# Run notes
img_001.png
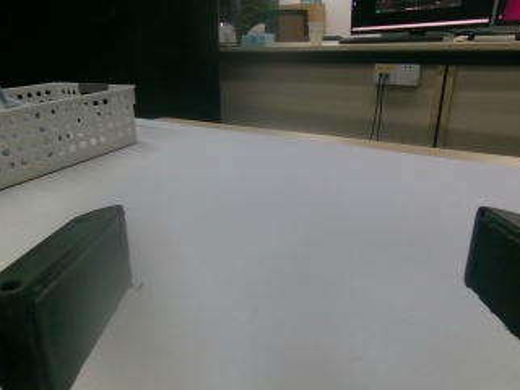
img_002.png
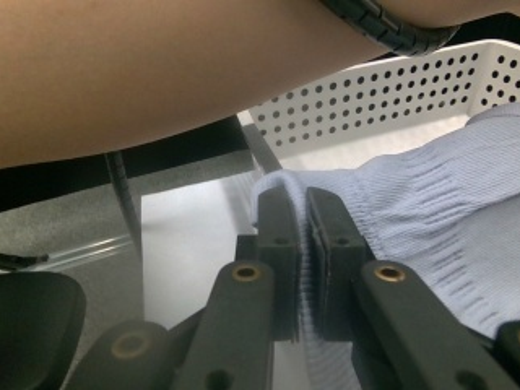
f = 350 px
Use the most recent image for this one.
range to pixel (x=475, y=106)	15.6 inches
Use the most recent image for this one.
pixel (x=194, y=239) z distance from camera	12.0 inches
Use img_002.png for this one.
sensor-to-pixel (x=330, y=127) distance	14.3 inches
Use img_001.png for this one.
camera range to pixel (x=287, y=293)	8.7 inches
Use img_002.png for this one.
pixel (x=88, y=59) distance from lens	5.5 inches
